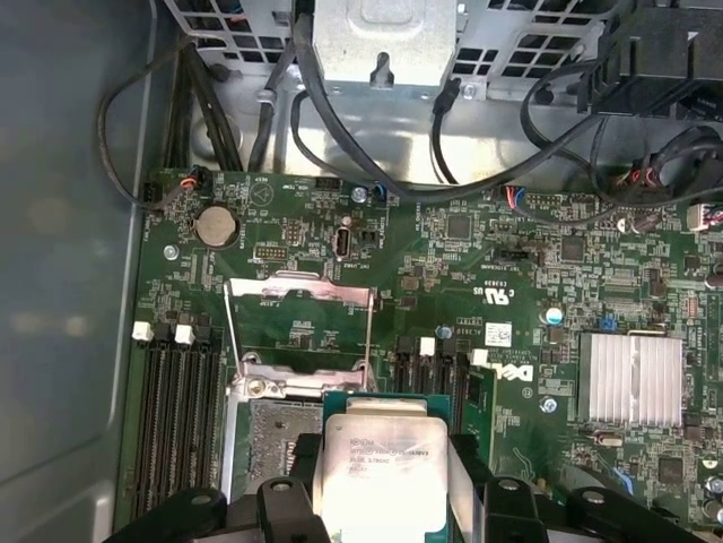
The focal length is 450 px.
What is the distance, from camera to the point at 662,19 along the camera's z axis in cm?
15.7

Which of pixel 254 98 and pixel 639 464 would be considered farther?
pixel 254 98

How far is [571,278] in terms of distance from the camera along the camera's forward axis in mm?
225

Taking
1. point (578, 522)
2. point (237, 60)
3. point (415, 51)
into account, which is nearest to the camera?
point (578, 522)

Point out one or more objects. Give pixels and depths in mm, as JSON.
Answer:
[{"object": "finned heat sink", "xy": [628, 378], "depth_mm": 209}, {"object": "cpu cover", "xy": [298, 289], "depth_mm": 227}]

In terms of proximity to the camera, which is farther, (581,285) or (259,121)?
(259,121)

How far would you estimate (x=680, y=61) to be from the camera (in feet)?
0.51

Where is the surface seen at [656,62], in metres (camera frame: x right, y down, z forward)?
(0.105, -0.075, 0.156)

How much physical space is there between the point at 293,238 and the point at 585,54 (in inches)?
6.60

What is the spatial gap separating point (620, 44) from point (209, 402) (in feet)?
0.75

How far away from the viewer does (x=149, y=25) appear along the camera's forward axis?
22.8 centimetres

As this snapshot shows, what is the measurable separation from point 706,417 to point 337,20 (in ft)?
0.81

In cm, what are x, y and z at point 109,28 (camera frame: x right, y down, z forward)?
(-11.0, -10.9, 19.5)

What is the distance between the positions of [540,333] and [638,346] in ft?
0.15

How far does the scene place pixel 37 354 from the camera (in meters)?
0.17

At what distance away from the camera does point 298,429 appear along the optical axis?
21.9cm

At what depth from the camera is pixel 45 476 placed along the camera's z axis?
0.571 feet

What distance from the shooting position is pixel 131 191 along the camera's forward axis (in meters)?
0.22
